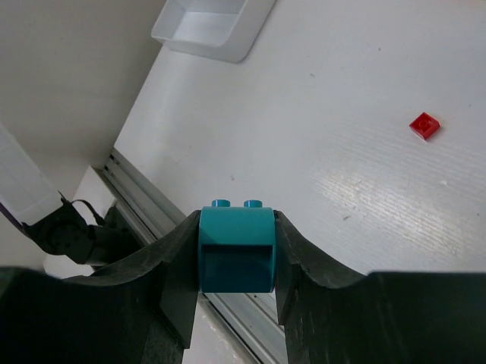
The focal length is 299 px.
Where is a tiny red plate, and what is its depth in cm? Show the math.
Pixel: (425, 125)
Edges: (417, 116), (433, 134)
Apparent span = √((433 - 417)² + (134 - 116)²) = 24 px
Real span ≈ 2.0 cm
Distance = focal length · real span / apparent span = 299 · 2.0 / 24 = 24.9 cm
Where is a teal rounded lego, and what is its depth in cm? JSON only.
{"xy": [236, 246], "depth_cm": 12.0}
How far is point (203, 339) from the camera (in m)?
0.337
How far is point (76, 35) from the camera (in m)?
0.594
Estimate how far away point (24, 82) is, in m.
0.571
